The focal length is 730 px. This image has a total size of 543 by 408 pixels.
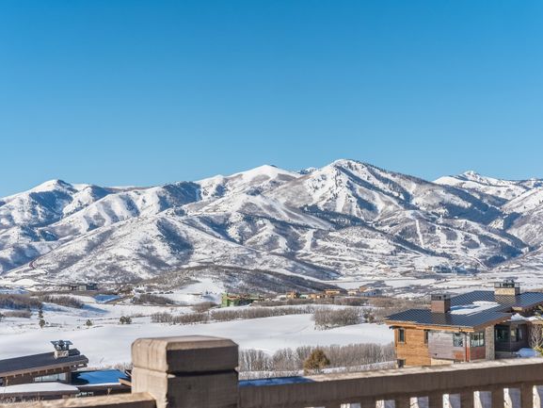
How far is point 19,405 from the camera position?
3991 millimetres

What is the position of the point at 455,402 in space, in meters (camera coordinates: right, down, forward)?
(1.36, 1.46, 5.38)

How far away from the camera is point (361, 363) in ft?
187

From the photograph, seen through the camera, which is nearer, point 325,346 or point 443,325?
point 443,325

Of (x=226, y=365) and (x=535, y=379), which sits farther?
(x=535, y=379)

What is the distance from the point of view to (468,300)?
168 ft

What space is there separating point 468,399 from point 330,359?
5438 centimetres

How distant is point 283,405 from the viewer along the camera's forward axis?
4566mm

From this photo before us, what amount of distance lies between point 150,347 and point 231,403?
23.2 inches

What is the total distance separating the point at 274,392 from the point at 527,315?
142ft

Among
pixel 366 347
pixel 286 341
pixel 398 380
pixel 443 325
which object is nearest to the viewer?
pixel 398 380

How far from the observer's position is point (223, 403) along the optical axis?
4236 millimetres

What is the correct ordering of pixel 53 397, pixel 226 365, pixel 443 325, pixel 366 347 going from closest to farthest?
pixel 226 365, pixel 53 397, pixel 443 325, pixel 366 347

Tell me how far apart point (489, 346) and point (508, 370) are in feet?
122

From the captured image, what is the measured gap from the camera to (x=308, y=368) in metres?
51.6

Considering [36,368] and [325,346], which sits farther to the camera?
[325,346]

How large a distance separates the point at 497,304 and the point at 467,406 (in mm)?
42595

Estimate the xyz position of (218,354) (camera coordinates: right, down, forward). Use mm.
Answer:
(-302, 862, 4193)

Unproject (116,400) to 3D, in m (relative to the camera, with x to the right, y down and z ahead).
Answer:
(-0.87, 1.10, 4.10)

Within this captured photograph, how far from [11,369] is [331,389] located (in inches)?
1343

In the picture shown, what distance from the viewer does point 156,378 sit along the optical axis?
13.6 feet

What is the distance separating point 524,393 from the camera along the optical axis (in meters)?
5.55

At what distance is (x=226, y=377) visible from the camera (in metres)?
4.24
